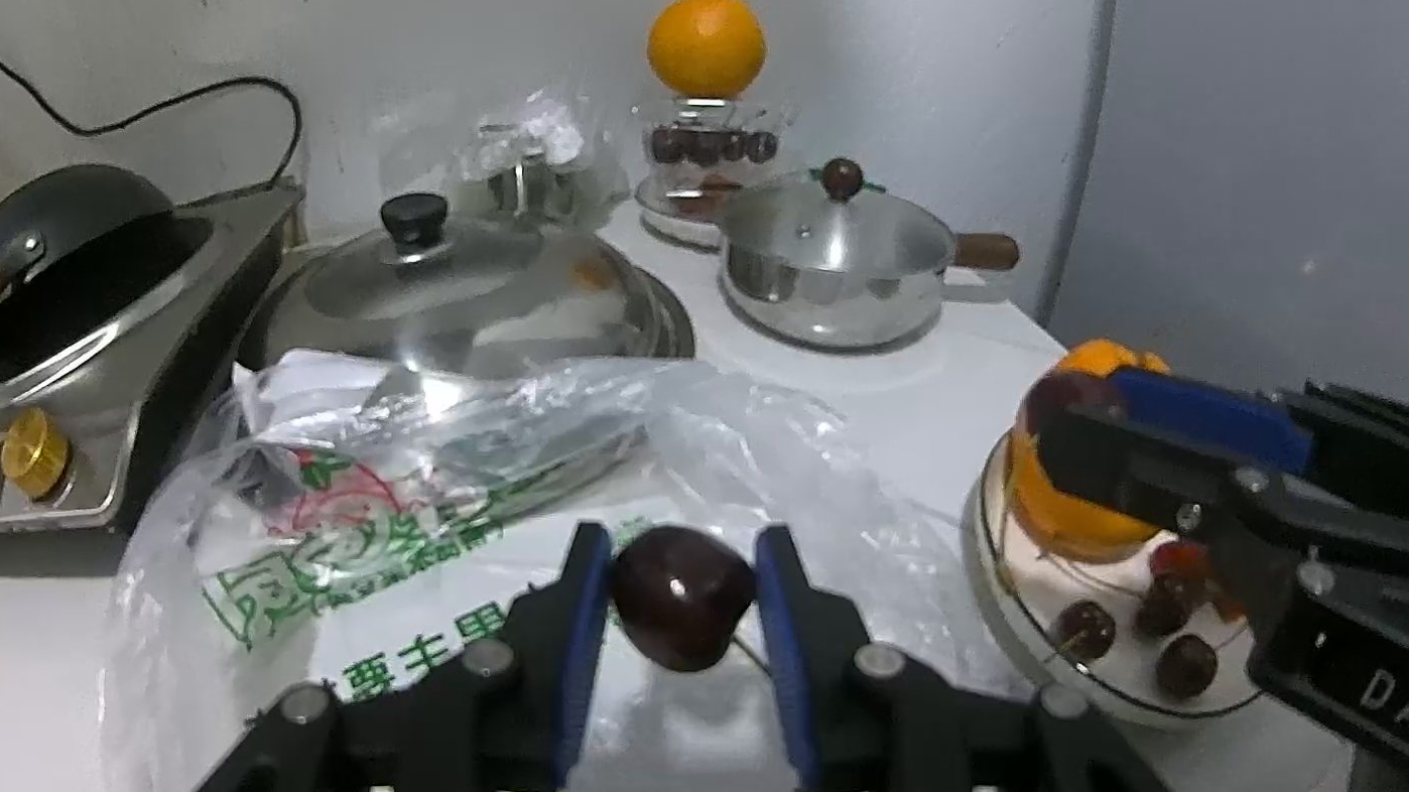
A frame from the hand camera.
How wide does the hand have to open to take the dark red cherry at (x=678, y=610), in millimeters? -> 27 millimeters
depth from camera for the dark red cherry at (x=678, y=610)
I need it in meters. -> 0.106 meters
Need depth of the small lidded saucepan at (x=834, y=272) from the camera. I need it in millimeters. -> 341 millimeters
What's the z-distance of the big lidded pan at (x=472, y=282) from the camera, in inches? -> 12.9 inches
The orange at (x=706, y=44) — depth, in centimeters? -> 41.1 centimeters
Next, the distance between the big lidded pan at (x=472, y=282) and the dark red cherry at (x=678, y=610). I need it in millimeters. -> 270 millimeters
